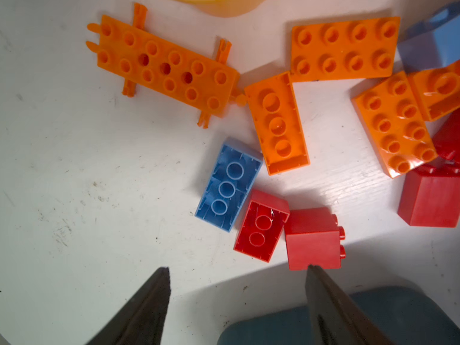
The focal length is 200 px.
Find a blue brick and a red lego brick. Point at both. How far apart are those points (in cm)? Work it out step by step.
Blue brick: pixel (239, 163), depth ≈ 14.7 cm
Red lego brick: pixel (314, 235), depth ≈ 14.5 cm
Gap across the image ≈ 7.3 cm
Depth gap = 14.7 − 14.5 = 0.2 cm
Distance = √(gap across the image² + depth gap²) = √(7.3² + 0.2²) = 7.3 cm
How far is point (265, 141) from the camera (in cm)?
15.1
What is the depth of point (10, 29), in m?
0.160
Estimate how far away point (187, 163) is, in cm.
17.5
